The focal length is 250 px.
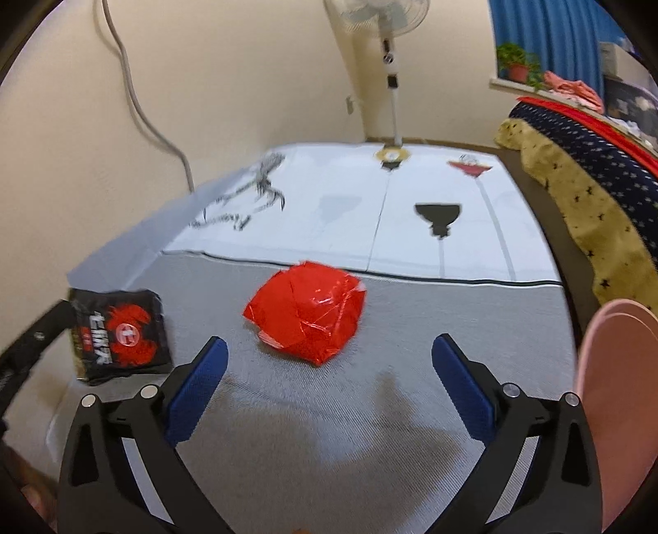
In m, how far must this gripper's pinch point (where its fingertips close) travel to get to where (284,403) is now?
0.060

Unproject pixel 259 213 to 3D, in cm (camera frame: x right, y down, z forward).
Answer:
(-9.3, -7.6, 32.7)

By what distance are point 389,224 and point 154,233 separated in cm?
31.4

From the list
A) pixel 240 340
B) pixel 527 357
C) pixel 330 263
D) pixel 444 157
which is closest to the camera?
pixel 527 357

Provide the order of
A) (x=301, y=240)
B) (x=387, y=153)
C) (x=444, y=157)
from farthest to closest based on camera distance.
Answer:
(x=387, y=153), (x=444, y=157), (x=301, y=240)

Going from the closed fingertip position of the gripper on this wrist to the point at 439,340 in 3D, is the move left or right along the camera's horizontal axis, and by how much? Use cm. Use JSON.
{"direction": "right", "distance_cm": 4.9}

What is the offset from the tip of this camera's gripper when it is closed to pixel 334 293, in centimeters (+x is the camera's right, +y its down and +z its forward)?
(0.3, -2.0, 4.4)

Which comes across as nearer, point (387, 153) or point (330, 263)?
point (330, 263)

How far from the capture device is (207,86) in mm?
315

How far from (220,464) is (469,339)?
188 millimetres

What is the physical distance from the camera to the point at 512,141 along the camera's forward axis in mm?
642

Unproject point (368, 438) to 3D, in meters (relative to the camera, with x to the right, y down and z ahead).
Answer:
(0.023, 0.098, 0.122)

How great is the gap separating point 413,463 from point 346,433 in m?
0.044

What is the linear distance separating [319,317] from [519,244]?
21.0 cm

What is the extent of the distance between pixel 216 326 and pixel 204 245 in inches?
5.52

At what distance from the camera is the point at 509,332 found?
0.480 feet

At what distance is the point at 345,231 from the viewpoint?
0.268 meters

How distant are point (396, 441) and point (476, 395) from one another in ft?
0.254

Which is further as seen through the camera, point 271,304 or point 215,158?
point 215,158

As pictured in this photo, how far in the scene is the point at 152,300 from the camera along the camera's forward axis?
16.9cm

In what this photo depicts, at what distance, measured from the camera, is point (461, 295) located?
0.594 feet

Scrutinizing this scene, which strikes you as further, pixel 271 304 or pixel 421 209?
pixel 421 209

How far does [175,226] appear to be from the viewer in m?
0.330

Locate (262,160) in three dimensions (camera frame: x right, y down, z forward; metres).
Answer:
(-0.136, -0.226, 0.478)

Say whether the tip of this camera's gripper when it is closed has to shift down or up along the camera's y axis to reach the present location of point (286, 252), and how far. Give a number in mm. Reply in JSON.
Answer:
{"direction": "up", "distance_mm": 55}

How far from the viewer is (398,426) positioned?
0.123m

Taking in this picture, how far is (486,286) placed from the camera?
0.181 metres
